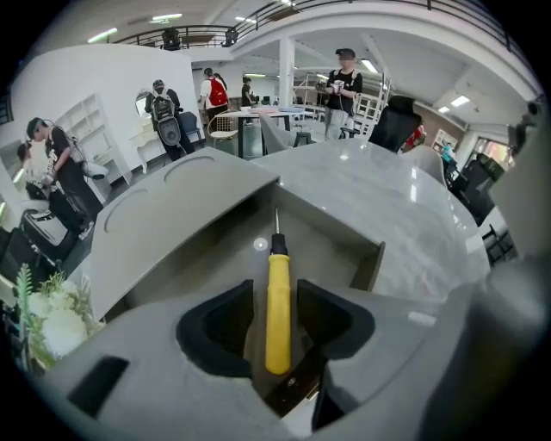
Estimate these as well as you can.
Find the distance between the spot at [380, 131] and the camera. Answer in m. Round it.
1.01 m
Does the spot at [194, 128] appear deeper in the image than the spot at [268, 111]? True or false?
True
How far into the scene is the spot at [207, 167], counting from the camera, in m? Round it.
0.16 m
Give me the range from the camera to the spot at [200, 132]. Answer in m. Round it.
2.44 m
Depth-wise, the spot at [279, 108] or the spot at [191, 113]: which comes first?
The spot at [279, 108]
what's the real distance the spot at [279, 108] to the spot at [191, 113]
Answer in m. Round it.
2.52 m
